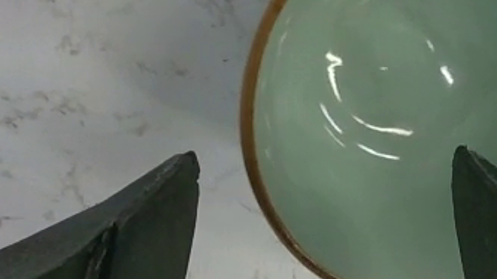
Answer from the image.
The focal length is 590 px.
| claw tip to the bowl at pixel (452,15) distance | 8cm |
